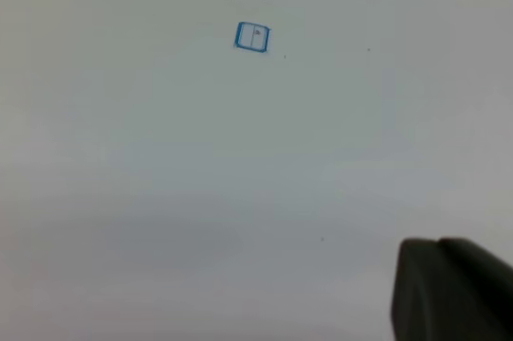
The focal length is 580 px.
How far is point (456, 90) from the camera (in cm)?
47.1
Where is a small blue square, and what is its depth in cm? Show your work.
Location: (251, 37)
Edge pixels: (236, 33), (267, 40)
Size in the image = √((267 - 236)² + (40 - 33)²) = 32 px
True size ≈ 2.6 cm
Distance from the camera = focal length × true size / size in the image = 580 × 2.6 / 32 = 47.1 cm
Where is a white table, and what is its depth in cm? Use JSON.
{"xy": [99, 152], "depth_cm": 34.4}
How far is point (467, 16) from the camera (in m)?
0.566
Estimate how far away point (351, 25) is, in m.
0.511
